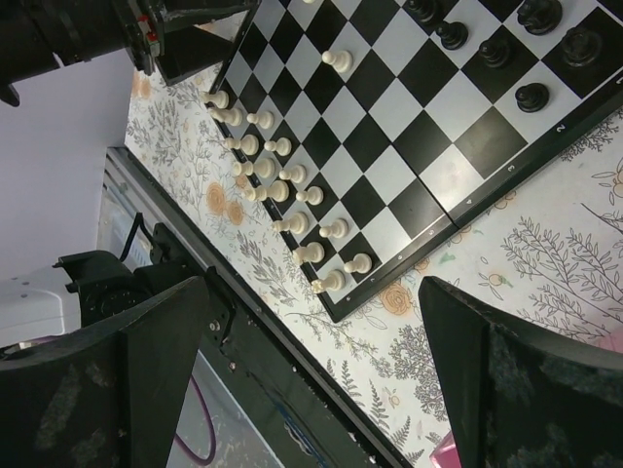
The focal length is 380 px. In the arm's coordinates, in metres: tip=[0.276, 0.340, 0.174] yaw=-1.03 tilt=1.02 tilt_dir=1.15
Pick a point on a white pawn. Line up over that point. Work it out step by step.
White pawn: at (341, 60)
Where the gripper would land: (467, 248)
Offset right in the image ≈ -0.088 m
Offset up in the image ≈ 0.139 m
Image right, in the arm's axes = (cos(yaw), sin(yaw)) = (cos(-1.03), sin(-1.03)) = (0.515, -0.857)
Image up, in the arm's axes = (-sin(yaw), cos(yaw)) = (0.857, 0.515)
Move = offset right · image right + offset up · image up = -0.088 · (0.515, -0.857) + 0.139 · (0.857, 0.515) = (0.074, 0.147) m
New position = tip + move = (0.276, 0.340) + (0.074, 0.147) = (0.350, 0.487) m
Length of the move = √(0.074² + 0.147²) = 0.165 m
Lined up before moving (within 0.02 m)? 0.165 ≥ 0.02, so no
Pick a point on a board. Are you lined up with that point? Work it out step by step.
Board: at (412, 140)
Where the gripper would land: (467, 248)
Offset right in the image ≈ -0.032 m
Offset up in the image ≈ 0.074 m
Image right, in the arm's axes = (cos(yaw), sin(yaw)) = (cos(-1.03), sin(-1.03)) = (0.515, -0.857)
Image up, in the arm's axes = (-sin(yaw), cos(yaw)) = (0.857, 0.515)
Move = offset right · image right + offset up · image up = -0.032 · (0.515, -0.857) + 0.074 · (0.857, 0.515) = (0.047, 0.066) m
New position = tip + move = (0.276, 0.340) + (0.047, 0.066) = (0.323, 0.406) m
Length of the move = √(0.047² + 0.066²) = 0.081 m
Lined up (within 0.02 m)? 0.081 ≥ 0.02, so no
